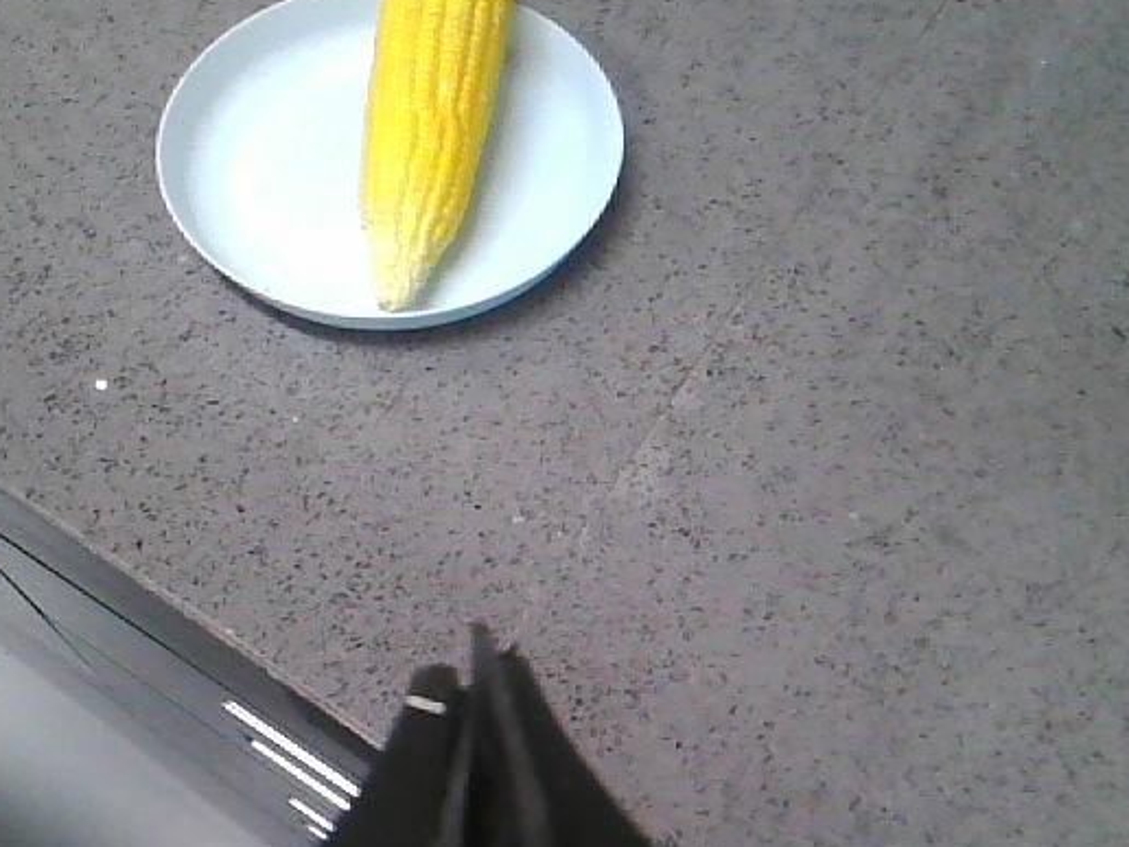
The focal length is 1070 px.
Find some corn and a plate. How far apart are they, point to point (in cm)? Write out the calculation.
Corn: at (447, 3), depth ≈ 41.5 cm
Plate: at (268, 112), depth ≈ 45.9 cm
Difference across the image ≈ 8.2 cm
Depth difference = 45.9 - 41.5 = 4.4 cm
Distance = √(difference across the image² + depth difference²) = √(8.2² + 4.4²) = 9.3 cm
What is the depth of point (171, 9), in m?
0.49
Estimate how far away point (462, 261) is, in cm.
41.5
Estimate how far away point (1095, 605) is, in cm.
34.6
